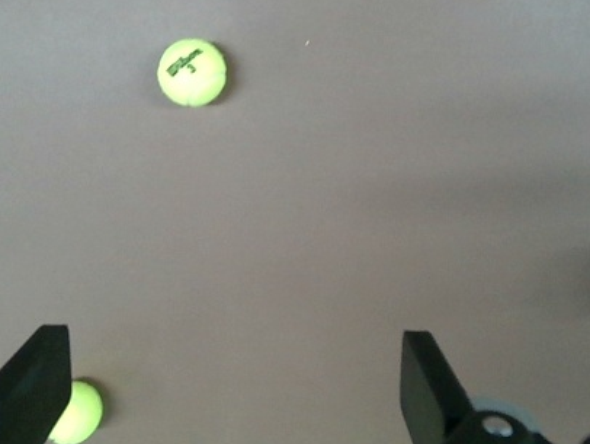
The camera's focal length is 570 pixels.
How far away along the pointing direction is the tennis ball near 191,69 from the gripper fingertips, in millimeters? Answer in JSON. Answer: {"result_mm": 398}
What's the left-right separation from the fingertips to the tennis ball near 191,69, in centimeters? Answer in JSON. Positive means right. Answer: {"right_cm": -6.9}
